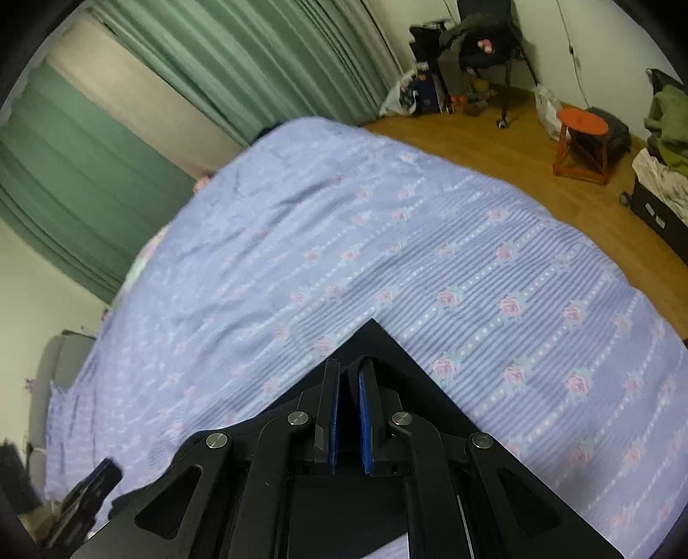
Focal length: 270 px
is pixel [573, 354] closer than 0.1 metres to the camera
no
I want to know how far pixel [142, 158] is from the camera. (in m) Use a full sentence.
The distance between the lens and pixel [142, 158] is 1.24 metres.
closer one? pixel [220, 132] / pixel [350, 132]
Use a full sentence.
In this photo, of pixel [220, 132] and pixel [350, 132], the one closer to the camera is pixel [350, 132].
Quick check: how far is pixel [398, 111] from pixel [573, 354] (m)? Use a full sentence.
In the real scene, pixel [398, 111] and pixel [573, 354] are separated by 1.96 metres, point to point.
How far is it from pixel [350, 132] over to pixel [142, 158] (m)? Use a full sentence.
The vector from pixel [350, 132] to pixel [142, 158] has a length of 1.63 metres.
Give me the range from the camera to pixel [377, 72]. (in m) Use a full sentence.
Looking through the camera, pixel [377, 72] is about 1.50 metres away.
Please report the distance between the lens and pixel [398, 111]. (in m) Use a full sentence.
In this image, the depth of pixel [398, 111] is roughly 1.56 metres.
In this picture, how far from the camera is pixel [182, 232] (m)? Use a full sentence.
Pixel [182, 232] sits 0.81 metres from the camera.
